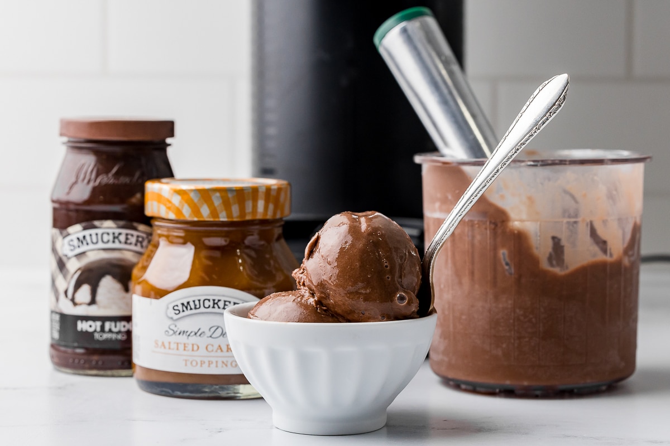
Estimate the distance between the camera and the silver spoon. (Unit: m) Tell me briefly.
The camera is 0.57 metres from the silver spoon.
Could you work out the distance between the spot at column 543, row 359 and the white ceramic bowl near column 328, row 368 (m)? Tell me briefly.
Around 0.12 metres.
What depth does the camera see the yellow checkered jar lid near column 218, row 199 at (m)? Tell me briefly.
Its depth is about 0.61 metres.
